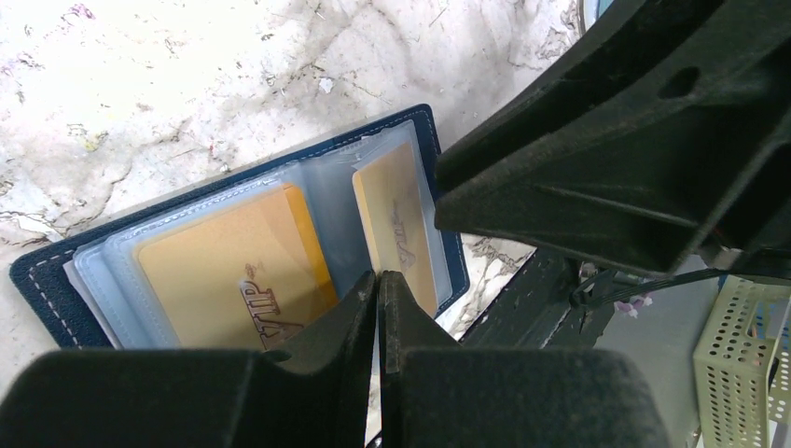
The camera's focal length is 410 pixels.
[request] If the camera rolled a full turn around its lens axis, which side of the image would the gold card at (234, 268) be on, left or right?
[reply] left
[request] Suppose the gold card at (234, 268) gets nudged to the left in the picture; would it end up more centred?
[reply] no
